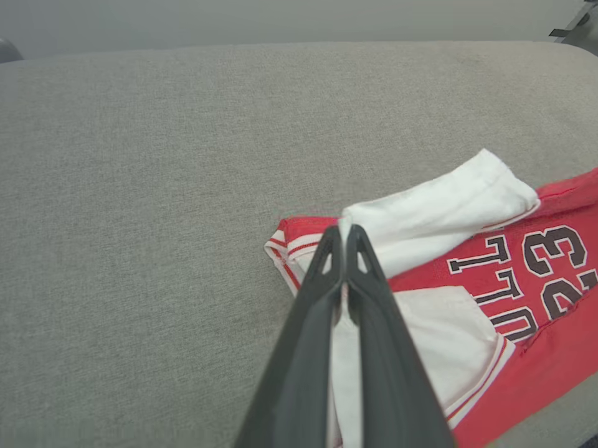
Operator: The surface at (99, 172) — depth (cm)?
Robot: ~25 cm
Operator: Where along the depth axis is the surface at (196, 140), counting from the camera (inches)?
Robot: ~11 in
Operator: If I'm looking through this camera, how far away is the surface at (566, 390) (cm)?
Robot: ~21 cm
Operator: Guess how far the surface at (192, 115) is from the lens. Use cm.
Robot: ~28 cm
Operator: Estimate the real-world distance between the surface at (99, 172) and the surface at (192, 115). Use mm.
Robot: ~89 mm
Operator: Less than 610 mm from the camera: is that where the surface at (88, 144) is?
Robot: yep
